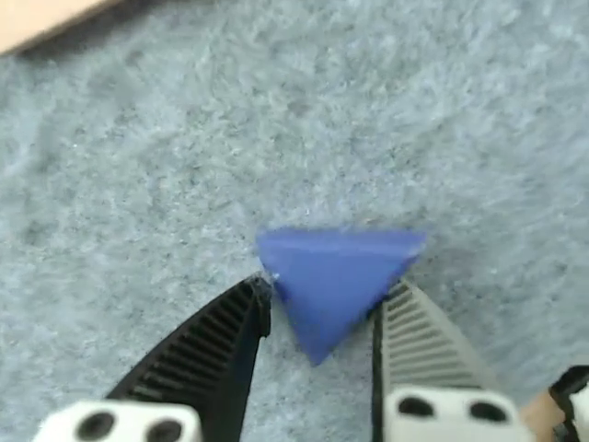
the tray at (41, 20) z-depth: 8.3 cm.
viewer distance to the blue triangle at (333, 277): 10.6 cm.
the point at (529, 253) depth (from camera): 11.9 cm.
